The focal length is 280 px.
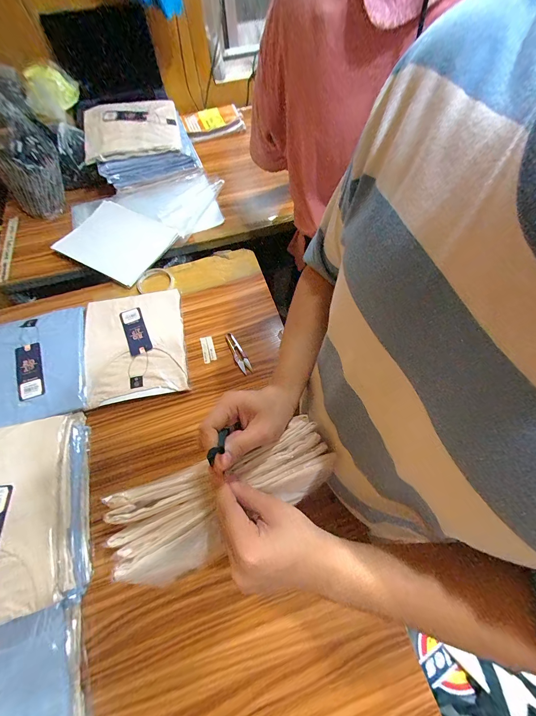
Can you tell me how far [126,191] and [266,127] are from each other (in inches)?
18.40

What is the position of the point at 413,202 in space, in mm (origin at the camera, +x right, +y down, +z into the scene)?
(100, -107, 195)

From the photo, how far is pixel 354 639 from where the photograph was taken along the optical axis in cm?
41.4

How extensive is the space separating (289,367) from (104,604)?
0.459 meters

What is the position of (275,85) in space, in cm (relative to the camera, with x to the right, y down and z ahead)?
(1.3, -45.6, 47.4)

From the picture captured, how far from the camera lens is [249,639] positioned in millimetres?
415

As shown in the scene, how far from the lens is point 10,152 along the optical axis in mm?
704

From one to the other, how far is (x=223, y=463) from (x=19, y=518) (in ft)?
1.063

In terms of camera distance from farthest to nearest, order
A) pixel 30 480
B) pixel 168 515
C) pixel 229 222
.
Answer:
pixel 229 222, pixel 30 480, pixel 168 515

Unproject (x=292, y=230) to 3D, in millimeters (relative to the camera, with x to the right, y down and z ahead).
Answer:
(73, -377, 836)

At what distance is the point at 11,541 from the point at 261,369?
1.468ft

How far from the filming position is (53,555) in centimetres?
37.8

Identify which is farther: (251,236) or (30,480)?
(251,236)

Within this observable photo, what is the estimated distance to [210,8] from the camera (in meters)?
0.927

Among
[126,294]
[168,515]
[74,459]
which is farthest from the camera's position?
[126,294]

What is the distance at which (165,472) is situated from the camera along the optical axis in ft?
1.682

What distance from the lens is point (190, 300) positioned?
26.57 inches

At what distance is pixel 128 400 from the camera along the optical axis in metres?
0.554

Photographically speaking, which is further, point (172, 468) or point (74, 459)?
point (172, 468)

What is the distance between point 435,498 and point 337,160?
1.714 ft

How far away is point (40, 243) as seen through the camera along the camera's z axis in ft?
2.387

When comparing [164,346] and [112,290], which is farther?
[112,290]

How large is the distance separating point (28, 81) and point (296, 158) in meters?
0.684
